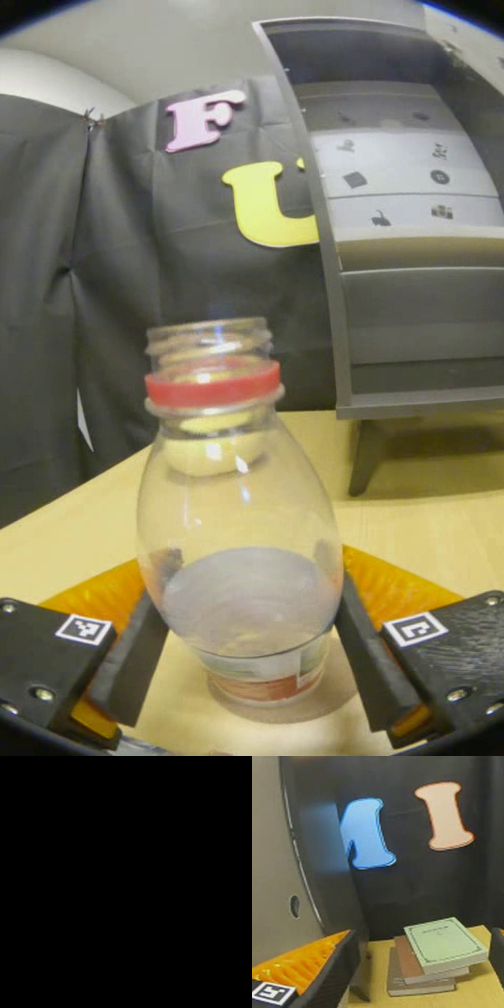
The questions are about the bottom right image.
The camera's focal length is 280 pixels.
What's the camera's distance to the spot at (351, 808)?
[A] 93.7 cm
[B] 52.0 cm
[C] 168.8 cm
[A] 93.7 cm
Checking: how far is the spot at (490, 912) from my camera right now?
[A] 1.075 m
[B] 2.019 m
[A] 1.075 m
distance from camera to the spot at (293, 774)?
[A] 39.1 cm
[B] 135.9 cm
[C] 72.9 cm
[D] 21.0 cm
[A] 39.1 cm
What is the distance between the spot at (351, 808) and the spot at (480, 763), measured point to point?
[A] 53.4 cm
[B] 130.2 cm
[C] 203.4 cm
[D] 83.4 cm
[A] 53.4 cm
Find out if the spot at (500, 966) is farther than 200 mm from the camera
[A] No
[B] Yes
[A] No
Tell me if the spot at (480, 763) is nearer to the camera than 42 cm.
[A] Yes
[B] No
[B] No
